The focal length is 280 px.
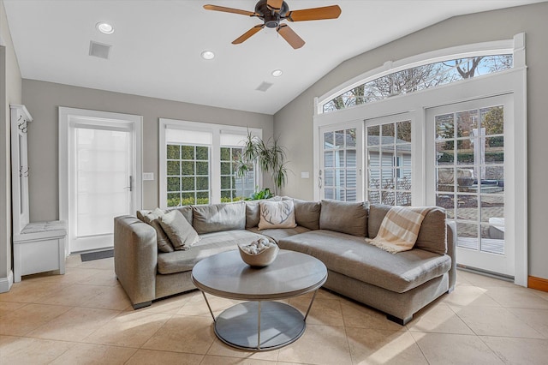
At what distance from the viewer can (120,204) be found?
14.8 feet

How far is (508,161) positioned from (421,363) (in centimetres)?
245

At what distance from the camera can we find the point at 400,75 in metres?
3.97

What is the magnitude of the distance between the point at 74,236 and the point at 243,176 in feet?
9.42

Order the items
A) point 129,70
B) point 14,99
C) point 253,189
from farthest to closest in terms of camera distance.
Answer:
1. point 253,189
2. point 129,70
3. point 14,99

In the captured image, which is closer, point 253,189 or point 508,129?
point 508,129

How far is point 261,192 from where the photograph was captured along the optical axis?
17.6ft

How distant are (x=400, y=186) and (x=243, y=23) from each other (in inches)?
115

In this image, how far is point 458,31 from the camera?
3.32 m

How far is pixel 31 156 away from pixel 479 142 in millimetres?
5618

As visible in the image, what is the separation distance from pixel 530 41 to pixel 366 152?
7.02ft

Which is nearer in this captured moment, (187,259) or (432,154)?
(187,259)

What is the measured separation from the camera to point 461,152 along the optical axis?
3410 millimetres

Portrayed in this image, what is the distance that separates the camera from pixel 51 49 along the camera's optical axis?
3.30m

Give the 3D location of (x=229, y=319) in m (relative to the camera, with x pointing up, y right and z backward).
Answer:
(-1.08, -0.36, -2.25)

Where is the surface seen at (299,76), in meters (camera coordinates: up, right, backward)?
(1.76, 0.42, -4.73)

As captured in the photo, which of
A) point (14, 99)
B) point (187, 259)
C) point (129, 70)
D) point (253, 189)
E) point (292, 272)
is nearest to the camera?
point (292, 272)

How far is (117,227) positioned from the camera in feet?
9.77

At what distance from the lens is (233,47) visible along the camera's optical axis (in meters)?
3.76

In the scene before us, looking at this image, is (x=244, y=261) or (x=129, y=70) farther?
(x=129, y=70)

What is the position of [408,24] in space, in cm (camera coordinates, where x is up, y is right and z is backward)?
(195, 167, -351)

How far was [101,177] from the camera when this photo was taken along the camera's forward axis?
4340 mm

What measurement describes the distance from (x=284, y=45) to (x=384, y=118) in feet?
5.73
